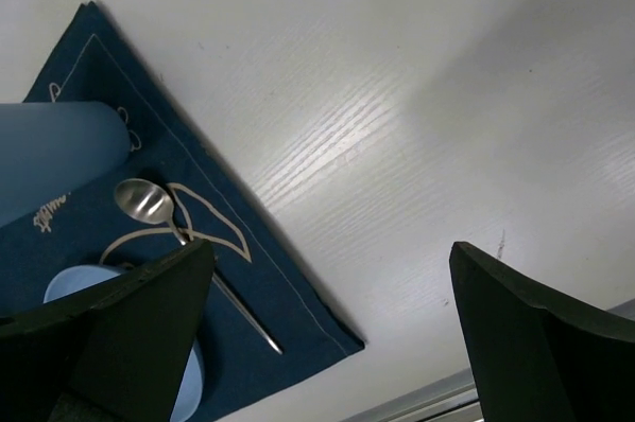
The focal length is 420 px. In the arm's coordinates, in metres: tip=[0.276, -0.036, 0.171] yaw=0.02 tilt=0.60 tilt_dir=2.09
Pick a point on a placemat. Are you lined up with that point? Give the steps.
Placemat: pixel (80, 228)
Where the gripper would land if it went straight down: (411, 148)
Gap right in the image ≈ -0.330 m
Gap up in the image ≈ -0.104 m
Image right, in the arm's axes = (cos(yaw), sin(yaw)) = (cos(0.02), sin(0.02)) = (1.000, 0.020)
Image up, in the arm's axes = (-sin(yaw), cos(yaw)) = (-0.020, 1.000)
Move = gap right × image right + gap up × image up = -0.330 × (1.000, 0.020) + (-0.104) × (-0.020, 1.000) = (-0.328, -0.111) m
Target = tip + move = (0.276, -0.036) + (-0.328, -0.111) = (-0.052, -0.147) m
Length of the move = √((-0.328)² + (-0.111)²) = 0.346 m
Lined up (within 0.02 m)? 0.346 ≥ 0.02, so no
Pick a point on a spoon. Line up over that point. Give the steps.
Spoon: pixel (141, 199)
Where the gripper would land if it went straight down: (411, 148)
Gap right in the image ≈ -0.228 m
Gap up in the image ≈ -0.056 m
Image right, in the arm's axes = (cos(yaw), sin(yaw)) = (cos(0.02), sin(0.02)) = (1.000, 0.020)
Image up, in the arm's axes = (-sin(yaw), cos(yaw)) = (-0.020, 1.000)
Move = gap right × image right + gap up × image up = -0.228 × (1.000, 0.020) + (-0.056) × (-0.020, 1.000) = (-0.227, -0.061) m
Target = tip + move = (0.276, -0.036) + (-0.227, -0.061) = (0.049, -0.097) m
Length of the move = √((-0.227)² + (-0.061)²) = 0.235 m
Already lined up (within 0.02 m)? 0.235 ≥ 0.02, so no
